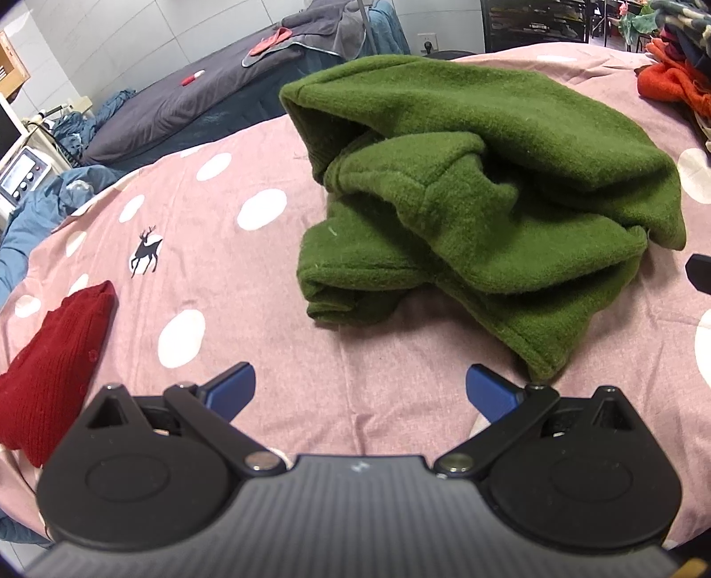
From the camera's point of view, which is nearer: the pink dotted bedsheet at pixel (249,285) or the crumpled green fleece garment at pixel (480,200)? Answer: The crumpled green fleece garment.
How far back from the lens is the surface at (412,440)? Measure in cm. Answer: 19.6 centimeters.
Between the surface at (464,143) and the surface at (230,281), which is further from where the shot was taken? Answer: The surface at (230,281).
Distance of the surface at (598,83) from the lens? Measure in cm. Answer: 29.2 centimeters.
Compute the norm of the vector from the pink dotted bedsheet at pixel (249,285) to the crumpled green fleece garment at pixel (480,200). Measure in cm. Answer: 24.9 centimeters.
